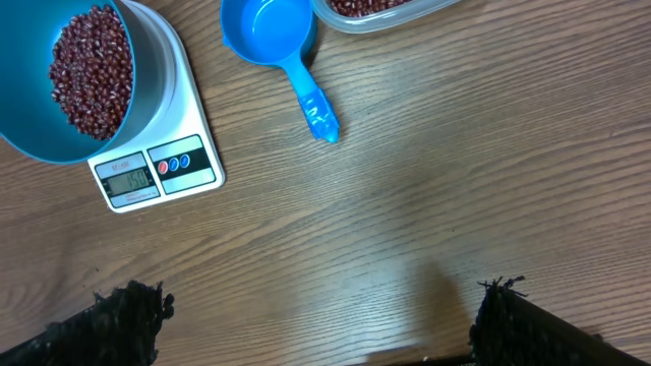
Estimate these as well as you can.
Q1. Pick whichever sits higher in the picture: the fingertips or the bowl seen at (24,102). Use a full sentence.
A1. In the picture, the bowl seen at (24,102) appears higher than the fingertips.

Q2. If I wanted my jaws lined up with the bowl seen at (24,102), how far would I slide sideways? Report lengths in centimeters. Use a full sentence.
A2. I need to move sideways to line up with the bowl seen at (24,102), and the move is 29.4 cm to the left.

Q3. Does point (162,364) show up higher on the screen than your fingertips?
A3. No.

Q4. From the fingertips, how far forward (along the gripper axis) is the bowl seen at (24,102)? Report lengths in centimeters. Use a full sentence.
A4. The forward offset of the bowl seen at (24,102) from the gripper's fingertips along the gripper's pointing direction is 25.0 cm.

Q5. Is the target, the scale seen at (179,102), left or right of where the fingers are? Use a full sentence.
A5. The lateral correction needed for the scale seen at (179,102) is to the left.

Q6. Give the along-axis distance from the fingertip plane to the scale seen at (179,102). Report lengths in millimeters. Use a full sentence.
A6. The along-axis distance from the fingertips to the scale seen at (179,102) works out to 277 mm.

